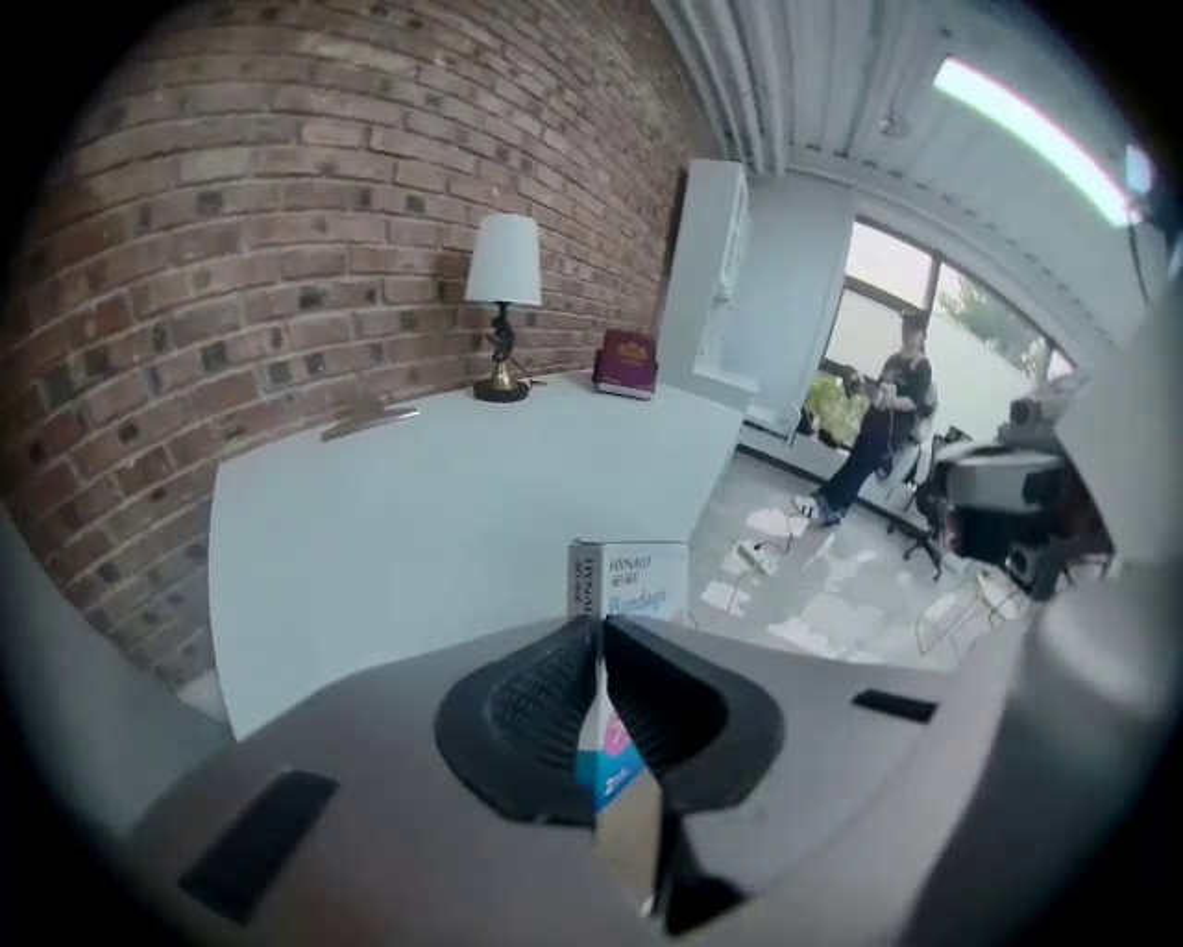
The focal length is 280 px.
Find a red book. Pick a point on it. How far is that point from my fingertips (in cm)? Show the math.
Where the fingertips would meet: pixel (614, 601), depth ≈ 11.0 cm
Red book: pixel (625, 359), depth ≈ 76.0 cm
Ahead = object depth - fingertip depth = 76.0 - 11.0 = 65.0 cm
Right of the fingertips ≈ 8.0 cm
Down from the fingertips ≈ -38.0 cm
Straight-line distance = √(ahead² + right² + down²) = √(65.0² + 8.0² + (-38.0)²) = 75.7 cm
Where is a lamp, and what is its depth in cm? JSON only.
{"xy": [503, 274], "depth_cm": 43.7}
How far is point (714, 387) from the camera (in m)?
1.380
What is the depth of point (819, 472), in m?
2.288
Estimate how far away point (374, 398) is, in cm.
42.0
